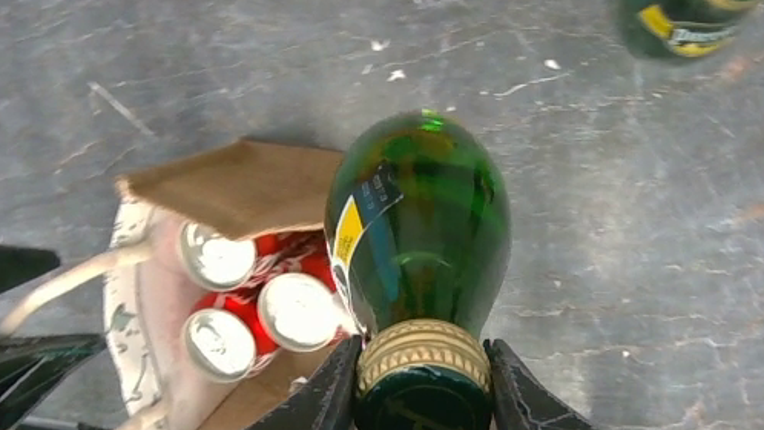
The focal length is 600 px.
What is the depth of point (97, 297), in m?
0.548
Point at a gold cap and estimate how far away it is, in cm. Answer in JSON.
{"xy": [419, 343], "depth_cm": 12.5}
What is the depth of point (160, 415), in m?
0.400
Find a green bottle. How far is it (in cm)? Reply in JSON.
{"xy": [419, 205], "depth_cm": 16.6}
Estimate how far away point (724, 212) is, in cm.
42.8
